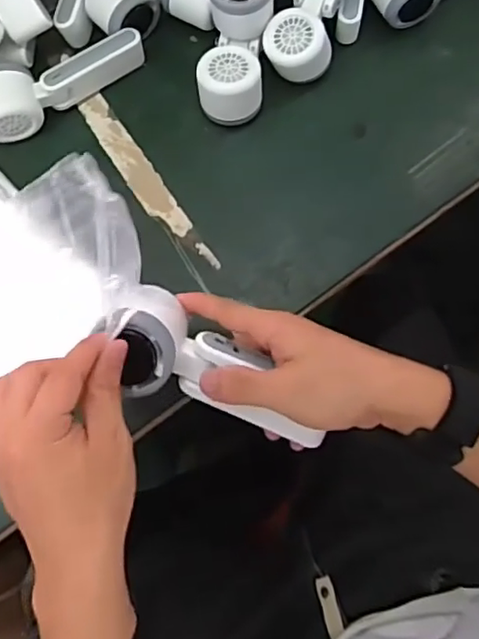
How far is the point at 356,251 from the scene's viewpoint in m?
0.513

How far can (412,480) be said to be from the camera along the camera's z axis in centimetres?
62.3

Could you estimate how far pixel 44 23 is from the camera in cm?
50.5

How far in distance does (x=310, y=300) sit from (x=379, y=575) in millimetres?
270

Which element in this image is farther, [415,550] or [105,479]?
[415,550]

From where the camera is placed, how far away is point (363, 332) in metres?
0.773

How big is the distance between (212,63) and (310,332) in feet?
0.846

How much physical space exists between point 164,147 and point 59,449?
0.298 meters

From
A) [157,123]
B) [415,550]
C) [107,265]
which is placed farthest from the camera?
[415,550]

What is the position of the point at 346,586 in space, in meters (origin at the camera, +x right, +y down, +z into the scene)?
(0.099, 0.226, 0.629)

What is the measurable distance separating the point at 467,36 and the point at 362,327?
14.74 inches

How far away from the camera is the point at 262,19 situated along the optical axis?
0.500m

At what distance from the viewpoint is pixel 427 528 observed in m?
0.615

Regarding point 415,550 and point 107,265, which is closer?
point 107,265

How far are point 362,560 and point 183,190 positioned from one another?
1.251 feet

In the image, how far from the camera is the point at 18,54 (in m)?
0.522

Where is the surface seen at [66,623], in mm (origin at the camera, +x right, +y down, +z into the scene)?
(-87, 143, 355)

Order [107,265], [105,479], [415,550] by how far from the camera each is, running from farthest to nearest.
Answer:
[415,550] > [107,265] > [105,479]

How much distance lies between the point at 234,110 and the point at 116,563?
0.353 m

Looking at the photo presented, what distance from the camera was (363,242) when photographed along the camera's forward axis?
1.689ft

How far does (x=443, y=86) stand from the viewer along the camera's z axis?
544mm

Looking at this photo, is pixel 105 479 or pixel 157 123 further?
pixel 157 123

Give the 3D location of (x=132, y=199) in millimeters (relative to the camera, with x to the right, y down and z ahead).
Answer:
(-97, -114, 530)
